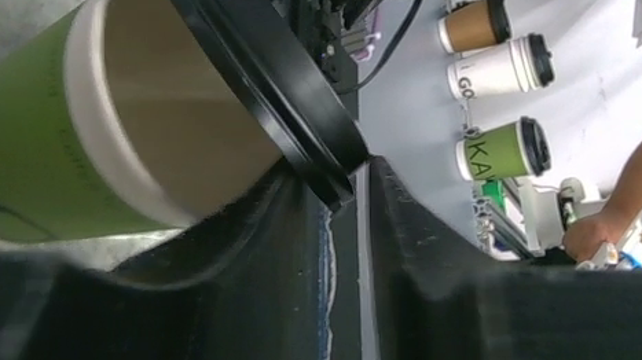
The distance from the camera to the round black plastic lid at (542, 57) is eighty-two centimetres.
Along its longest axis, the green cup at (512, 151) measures thirteen centimetres.
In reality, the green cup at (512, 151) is seven centimetres wide.
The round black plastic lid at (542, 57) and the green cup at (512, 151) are sixteen centimetres apart.
